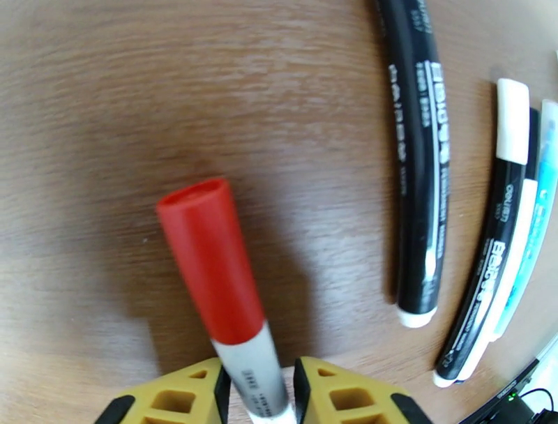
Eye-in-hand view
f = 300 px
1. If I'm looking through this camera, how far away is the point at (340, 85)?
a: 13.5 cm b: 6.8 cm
b
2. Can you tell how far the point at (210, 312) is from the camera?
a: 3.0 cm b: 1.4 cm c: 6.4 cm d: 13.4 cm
c
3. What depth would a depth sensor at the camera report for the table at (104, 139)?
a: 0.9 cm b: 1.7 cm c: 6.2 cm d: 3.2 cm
c
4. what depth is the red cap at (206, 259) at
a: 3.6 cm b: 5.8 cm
b
